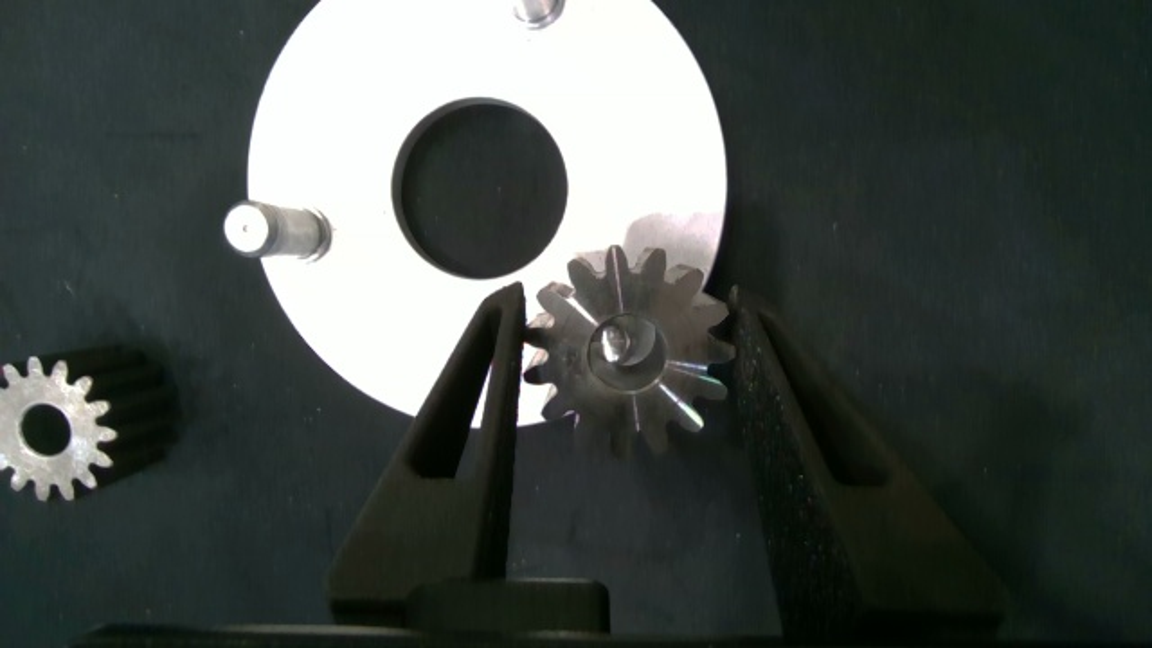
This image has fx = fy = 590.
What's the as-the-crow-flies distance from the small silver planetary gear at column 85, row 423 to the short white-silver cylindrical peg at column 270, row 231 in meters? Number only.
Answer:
0.081
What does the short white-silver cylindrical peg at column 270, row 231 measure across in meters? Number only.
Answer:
0.012
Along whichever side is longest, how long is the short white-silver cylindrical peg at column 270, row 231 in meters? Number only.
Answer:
0.029
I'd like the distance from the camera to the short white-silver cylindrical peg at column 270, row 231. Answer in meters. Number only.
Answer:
0.146
